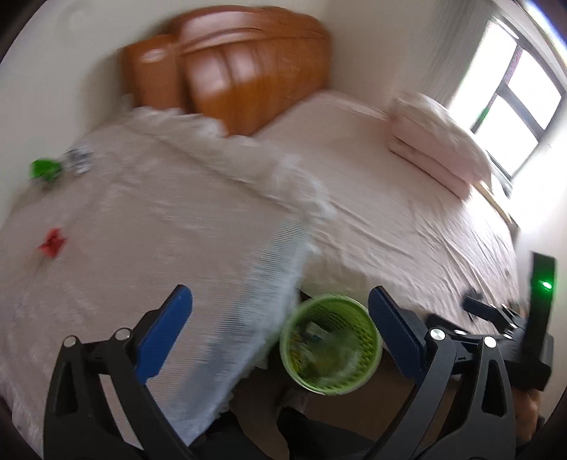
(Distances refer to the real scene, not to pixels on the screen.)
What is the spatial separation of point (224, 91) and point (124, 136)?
0.370 m

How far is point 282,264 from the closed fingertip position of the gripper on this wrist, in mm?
152

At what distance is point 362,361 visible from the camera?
501 mm

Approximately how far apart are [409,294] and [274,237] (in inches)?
22.50

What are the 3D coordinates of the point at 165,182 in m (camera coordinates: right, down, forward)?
(-0.178, -0.076, 0.303)

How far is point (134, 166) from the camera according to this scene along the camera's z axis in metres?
0.312

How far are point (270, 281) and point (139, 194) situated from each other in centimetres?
23.8

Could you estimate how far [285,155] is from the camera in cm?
34.0

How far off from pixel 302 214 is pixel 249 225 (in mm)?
79

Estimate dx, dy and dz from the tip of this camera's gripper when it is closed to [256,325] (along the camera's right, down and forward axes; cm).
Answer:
(-2.8, 7.7, 11.2)

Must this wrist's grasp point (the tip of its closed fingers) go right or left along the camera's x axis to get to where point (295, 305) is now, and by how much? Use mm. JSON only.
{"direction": "right", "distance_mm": 41}

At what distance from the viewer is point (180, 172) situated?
319mm

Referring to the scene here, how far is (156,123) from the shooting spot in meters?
0.372

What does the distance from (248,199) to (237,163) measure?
7.2 centimetres

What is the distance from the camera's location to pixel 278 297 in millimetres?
270

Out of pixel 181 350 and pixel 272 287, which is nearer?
pixel 181 350

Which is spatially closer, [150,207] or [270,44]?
[150,207]

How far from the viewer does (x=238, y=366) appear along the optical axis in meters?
0.248

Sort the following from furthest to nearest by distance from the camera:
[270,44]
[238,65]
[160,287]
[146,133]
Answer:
1. [270,44]
2. [238,65]
3. [146,133]
4. [160,287]

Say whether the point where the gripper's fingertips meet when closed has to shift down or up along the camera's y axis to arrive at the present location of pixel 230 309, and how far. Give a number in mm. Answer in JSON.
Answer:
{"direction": "down", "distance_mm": 52}

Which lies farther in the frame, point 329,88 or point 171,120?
point 329,88

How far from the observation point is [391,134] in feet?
3.432

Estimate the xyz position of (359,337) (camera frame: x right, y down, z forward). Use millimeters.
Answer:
(241, 318, 569)

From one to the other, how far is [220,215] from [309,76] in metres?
1.216

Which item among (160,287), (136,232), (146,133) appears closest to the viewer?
(160,287)

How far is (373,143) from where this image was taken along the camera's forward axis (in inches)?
42.04

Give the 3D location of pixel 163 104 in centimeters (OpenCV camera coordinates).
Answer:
(-31.0, -33.8, 45.3)
